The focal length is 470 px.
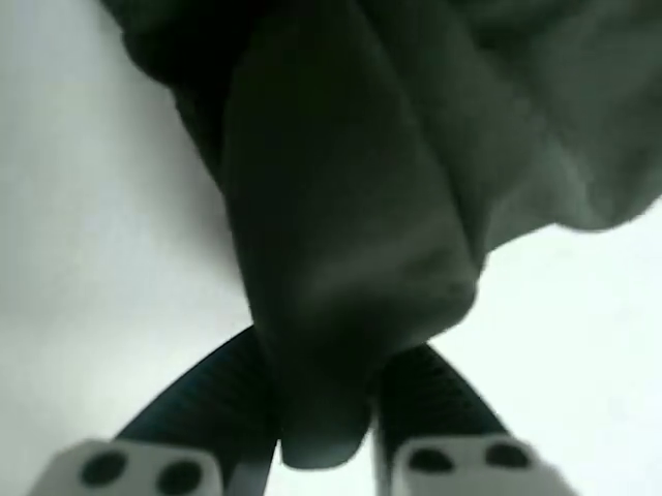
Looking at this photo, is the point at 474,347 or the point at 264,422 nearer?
the point at 264,422

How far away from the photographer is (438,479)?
0.07m

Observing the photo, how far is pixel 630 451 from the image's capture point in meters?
0.14

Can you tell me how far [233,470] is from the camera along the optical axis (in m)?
0.08

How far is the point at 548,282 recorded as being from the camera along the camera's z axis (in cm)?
11.9

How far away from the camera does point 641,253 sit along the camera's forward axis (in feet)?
0.38

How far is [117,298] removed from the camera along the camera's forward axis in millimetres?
125

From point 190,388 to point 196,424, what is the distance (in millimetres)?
12

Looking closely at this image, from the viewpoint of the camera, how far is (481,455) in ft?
0.25

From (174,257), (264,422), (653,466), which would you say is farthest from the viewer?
(653,466)

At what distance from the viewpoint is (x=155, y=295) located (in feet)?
0.41

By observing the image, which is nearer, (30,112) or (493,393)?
(30,112)

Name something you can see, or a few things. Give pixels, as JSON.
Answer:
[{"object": "dark shirt", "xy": [340, 207]}]

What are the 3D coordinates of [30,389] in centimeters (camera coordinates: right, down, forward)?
(-8.8, 4.4, 14.1)

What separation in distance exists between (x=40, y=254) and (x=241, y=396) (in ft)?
0.22

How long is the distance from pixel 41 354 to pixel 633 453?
180 mm

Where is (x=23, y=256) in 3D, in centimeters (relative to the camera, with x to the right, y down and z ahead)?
(-7.7, 0.4, 12.0)
